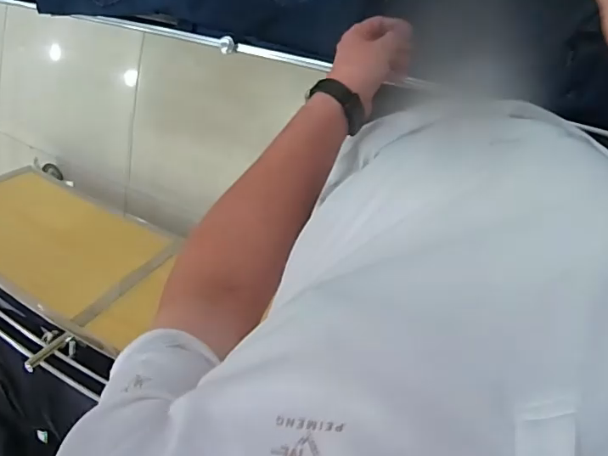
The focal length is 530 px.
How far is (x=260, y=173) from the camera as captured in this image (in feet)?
1.533

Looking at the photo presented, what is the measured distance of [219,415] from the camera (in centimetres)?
21.6

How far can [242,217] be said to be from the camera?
1.468 ft

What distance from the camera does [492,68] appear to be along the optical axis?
719 millimetres

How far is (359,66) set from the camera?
510 millimetres

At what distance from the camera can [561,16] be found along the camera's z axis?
0.628m

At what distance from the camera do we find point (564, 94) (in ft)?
2.288

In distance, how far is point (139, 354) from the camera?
31.0cm
